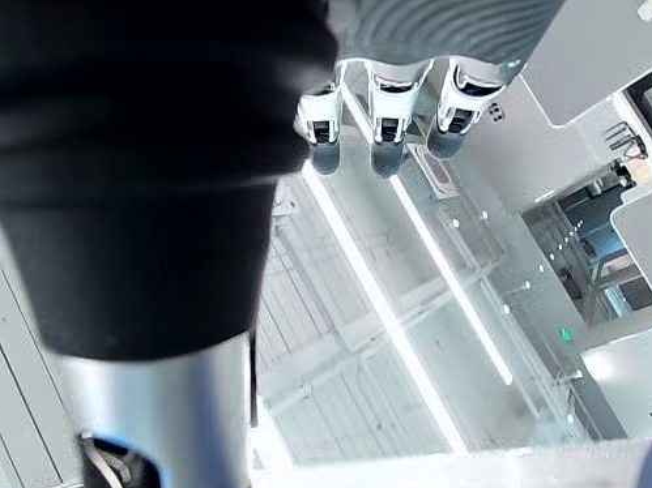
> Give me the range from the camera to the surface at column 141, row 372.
61 mm
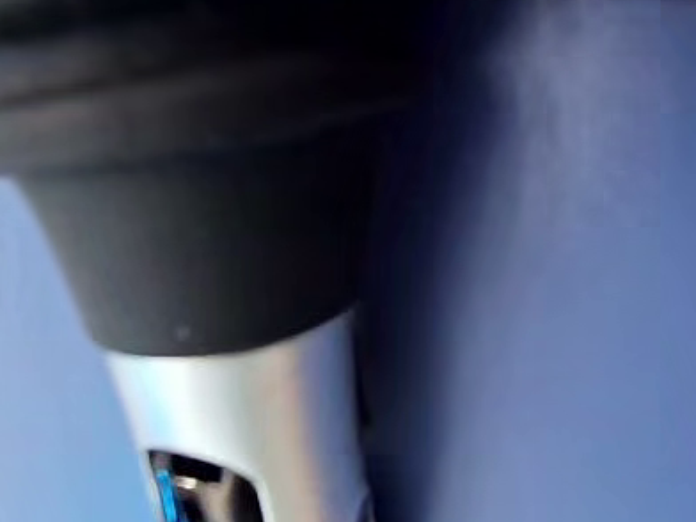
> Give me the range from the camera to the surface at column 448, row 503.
101 mm
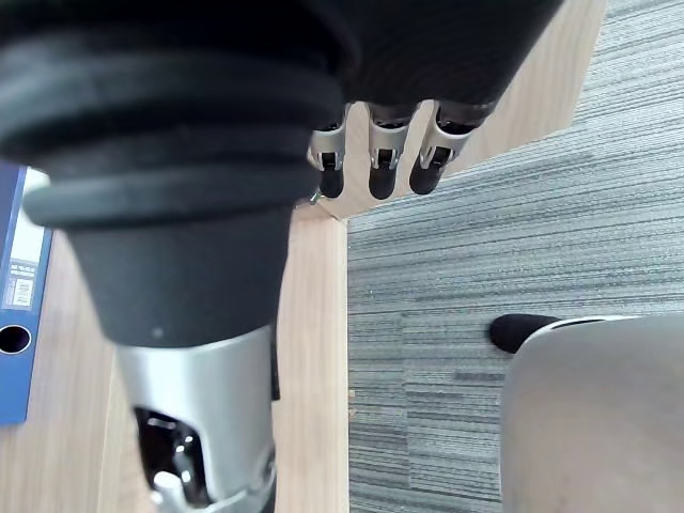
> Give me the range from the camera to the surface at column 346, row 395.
624 mm
